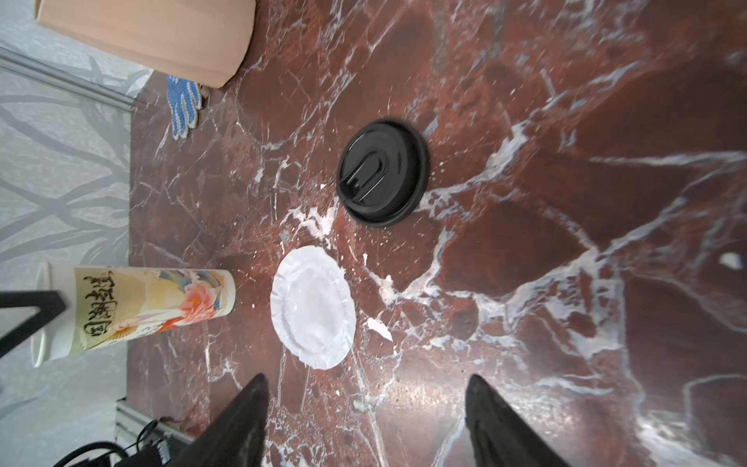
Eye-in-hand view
The side of the image the small black round lid must move toward to reach the cup is the left.
The way the cup must go, vertically in the frame, to land at the small black round lid is up.
